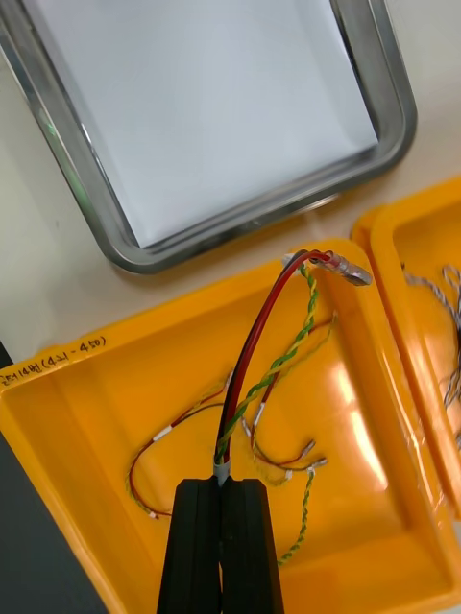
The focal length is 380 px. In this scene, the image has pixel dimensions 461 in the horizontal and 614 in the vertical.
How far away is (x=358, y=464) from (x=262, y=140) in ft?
1.024

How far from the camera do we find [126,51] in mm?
289

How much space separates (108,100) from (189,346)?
0.701 ft

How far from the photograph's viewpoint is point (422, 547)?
36.2 centimetres

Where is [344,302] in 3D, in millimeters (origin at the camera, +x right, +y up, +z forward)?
(99, 3, 309)

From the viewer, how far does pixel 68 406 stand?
1.174ft

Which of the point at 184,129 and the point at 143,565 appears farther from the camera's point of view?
the point at 143,565

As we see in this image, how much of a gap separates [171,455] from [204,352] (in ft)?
0.366

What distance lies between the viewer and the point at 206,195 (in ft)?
1.026

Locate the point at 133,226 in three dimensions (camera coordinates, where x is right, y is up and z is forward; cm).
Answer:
(-7.5, 6.7, 32.0)

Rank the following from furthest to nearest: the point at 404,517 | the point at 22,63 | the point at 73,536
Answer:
the point at 404,517, the point at 73,536, the point at 22,63

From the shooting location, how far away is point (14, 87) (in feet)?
0.981

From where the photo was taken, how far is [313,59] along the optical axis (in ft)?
0.946

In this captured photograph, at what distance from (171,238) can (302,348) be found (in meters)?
0.150

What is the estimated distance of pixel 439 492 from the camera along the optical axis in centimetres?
30.1

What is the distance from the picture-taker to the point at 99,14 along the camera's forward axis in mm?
283

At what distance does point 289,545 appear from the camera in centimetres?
39.1

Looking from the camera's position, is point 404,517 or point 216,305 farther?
point 404,517

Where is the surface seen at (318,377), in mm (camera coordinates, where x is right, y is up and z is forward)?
(88, -65, 347)

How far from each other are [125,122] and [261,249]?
0.494 feet

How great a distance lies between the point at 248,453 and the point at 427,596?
0.634 ft

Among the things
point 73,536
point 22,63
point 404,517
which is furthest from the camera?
point 404,517

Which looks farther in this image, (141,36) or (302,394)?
(302,394)
